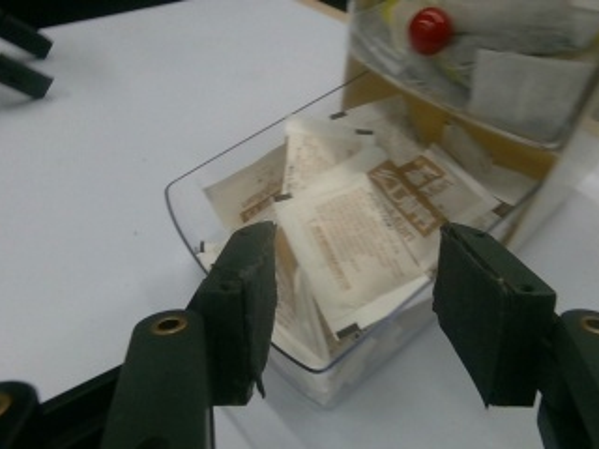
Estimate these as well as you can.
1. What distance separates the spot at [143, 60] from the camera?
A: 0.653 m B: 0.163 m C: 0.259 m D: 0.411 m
D
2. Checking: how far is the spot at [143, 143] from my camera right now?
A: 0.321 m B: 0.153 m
A
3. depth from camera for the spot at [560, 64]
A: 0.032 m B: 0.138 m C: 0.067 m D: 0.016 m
B
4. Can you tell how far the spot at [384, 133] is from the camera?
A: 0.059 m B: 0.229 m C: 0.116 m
B
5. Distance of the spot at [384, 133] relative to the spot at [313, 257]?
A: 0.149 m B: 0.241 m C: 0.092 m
C
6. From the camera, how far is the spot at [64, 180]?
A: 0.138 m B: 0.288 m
B
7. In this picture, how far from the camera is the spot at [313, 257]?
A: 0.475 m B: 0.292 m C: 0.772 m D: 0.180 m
D
